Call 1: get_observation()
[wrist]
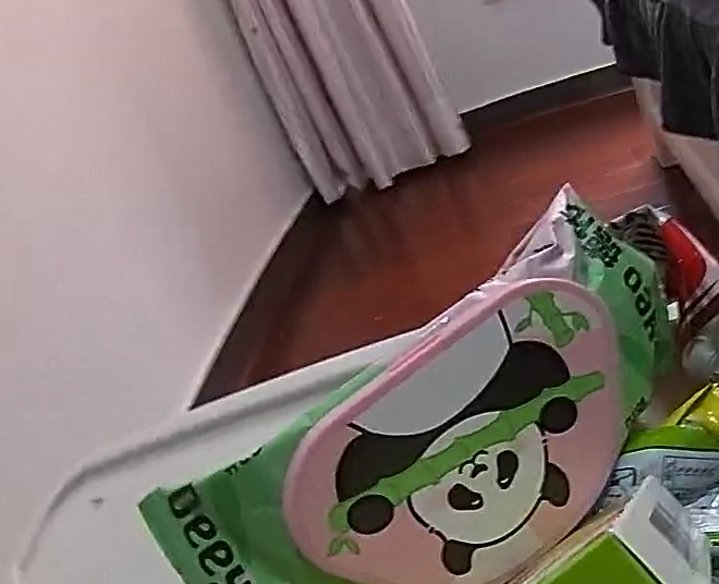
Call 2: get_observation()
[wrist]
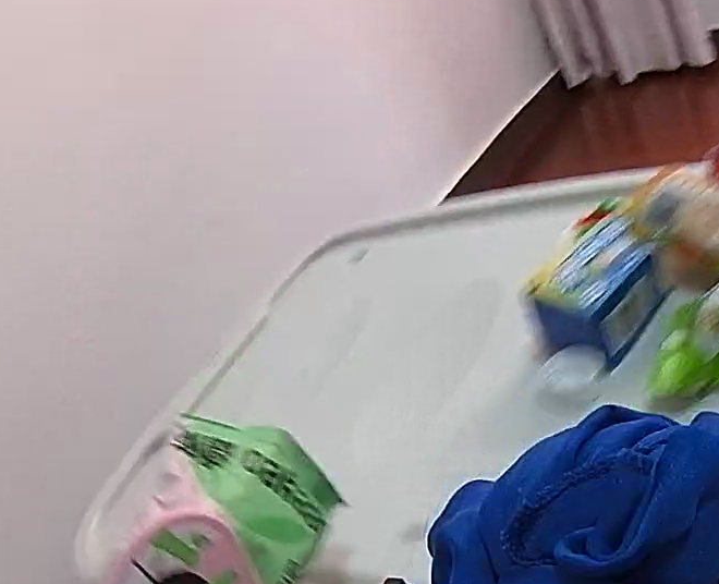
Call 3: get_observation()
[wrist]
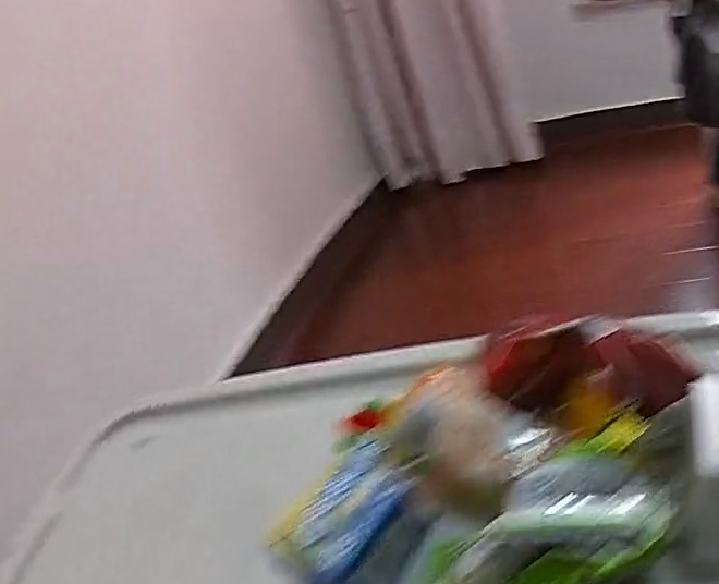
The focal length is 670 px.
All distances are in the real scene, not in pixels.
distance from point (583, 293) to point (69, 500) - 0.969 meters
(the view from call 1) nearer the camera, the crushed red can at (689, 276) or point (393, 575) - Point (393, 575)
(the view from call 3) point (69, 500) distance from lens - 0.542 meters
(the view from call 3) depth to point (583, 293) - 1.205 meters
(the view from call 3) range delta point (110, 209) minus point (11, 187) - 0.187 meters
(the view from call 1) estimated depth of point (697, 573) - 0.121 meters
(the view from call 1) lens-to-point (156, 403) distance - 1.126 meters
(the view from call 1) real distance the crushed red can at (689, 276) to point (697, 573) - 0.139 meters
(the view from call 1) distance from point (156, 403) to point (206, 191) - 0.554 meters
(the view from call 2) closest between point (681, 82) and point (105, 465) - Point (105, 465)
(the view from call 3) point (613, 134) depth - 1.962 meters
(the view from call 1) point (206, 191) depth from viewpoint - 1.499 meters
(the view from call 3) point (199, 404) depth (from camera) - 0.576 meters
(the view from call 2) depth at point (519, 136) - 1.708 meters
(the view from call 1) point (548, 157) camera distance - 1.650 meters
